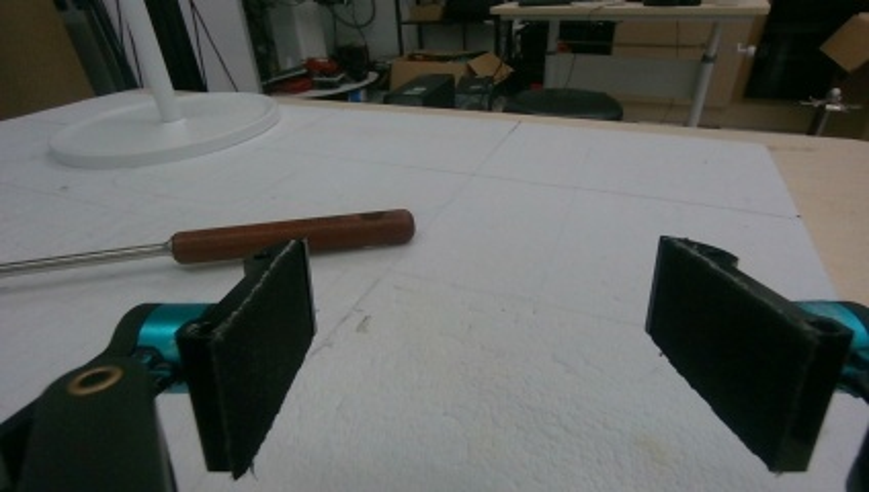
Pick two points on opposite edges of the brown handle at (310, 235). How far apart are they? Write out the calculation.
Physical size ≈ 12.5 cm
Edge pixels: (173, 249), (412, 225)
Apparent size = √((412 - 173)² + (249 - 225)²) = 240 px
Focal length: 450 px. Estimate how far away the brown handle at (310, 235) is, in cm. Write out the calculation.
Depth = focal length × physical size / apparent size = 450 × 12.5 / 240 = 23.4 cm
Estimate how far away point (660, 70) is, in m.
1.697
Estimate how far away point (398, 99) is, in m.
1.708
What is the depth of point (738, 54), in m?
1.966
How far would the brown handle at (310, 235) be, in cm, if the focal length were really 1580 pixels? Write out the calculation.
Depth = focal length × physical size / apparent size = 1580 × 12.5 / 240 = 82.3 cm
